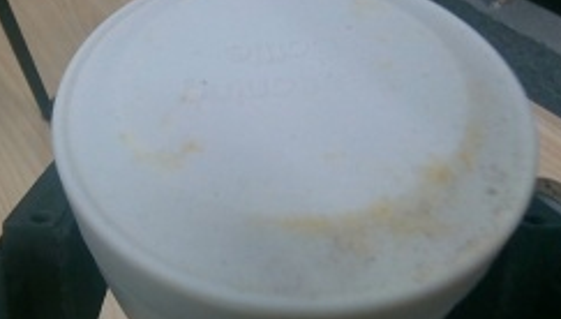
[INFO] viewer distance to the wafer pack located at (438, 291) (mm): Can't see any wafer pack
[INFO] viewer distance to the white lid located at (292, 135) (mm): 65
